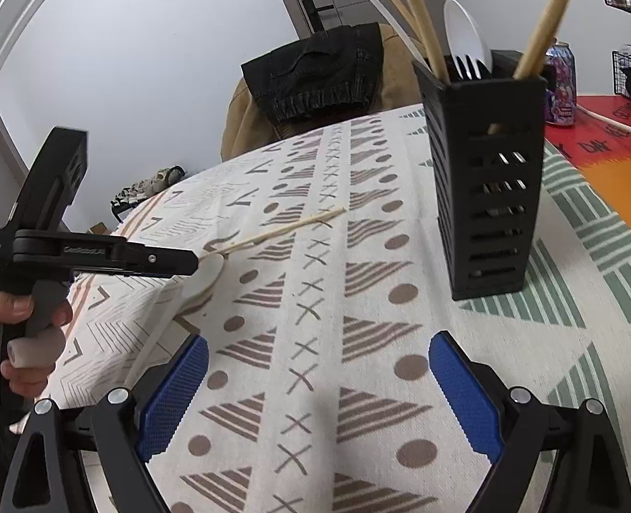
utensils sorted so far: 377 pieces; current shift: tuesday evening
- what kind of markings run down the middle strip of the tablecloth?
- a row of small brown x shapes
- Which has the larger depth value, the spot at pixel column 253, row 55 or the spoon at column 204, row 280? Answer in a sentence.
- Comparing how far the spot at pixel column 253, row 55 and the spoon at column 204, row 280 are from the camera, the farther is the spot at pixel column 253, row 55.
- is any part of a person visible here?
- yes, a hand on the left
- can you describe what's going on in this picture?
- a gripper with blue pads is over a table with a patterned cloth, where a white spoon and a thin wooden stick are lying. a black holder with utensils stands on the right, and a hand on the left holds another black device. behind the table there's a chair with clothing draped over it and a plain pale wall.
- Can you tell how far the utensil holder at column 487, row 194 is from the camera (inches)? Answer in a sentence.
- Measured from the camera, the utensil holder at column 487, row 194 is 4.5 in away.
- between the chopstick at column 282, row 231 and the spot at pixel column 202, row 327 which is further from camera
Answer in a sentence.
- Checking the chopstick at column 282, row 231 against the spot at pixel column 202, row 327, the farther from the camera turns out to be the chopstick at column 282, row 231.
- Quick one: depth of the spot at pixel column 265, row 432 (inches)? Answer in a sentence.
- The camera sees the spot at pixel column 265, row 432 at a depth of 5.6 in.
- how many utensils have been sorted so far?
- 377 pieces have been sorted so far.
